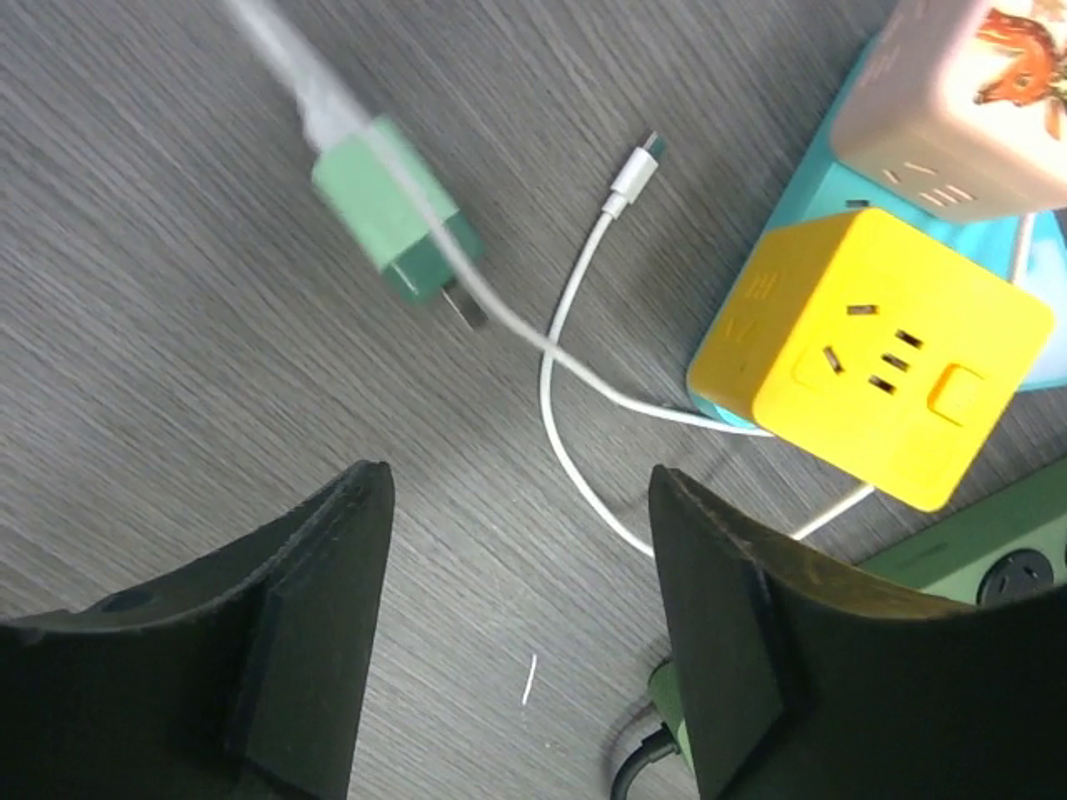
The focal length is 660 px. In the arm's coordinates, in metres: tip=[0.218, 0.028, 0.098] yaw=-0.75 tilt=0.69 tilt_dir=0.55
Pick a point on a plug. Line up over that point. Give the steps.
Plug: pixel (400, 224)
Spot straight below the gripper: (469, 404)
Error right in the picture: about -0.023 m
Error up in the picture: about 0.060 m
Picture right, in the arm's axes = (cos(yaw), sin(yaw)) = (cos(-0.75), sin(-0.75)) = (0.732, -0.682)
Picture up, in the arm's axes = (-sin(yaw), cos(yaw)) = (0.682, 0.732)
Move = error right * picture right + error up * picture up = -0.023 * (0.732, -0.682) + 0.060 * (0.682, 0.732) = (0.024, 0.060) m
New position = tip + move = (0.218, 0.028) + (0.024, 0.060) = (0.242, 0.088) m
Distance to move = sqrt(0.024^2 + 0.060^2) = 0.065 m
Already lined up (within 0.02 m)? 0.065 >= 0.02, so no
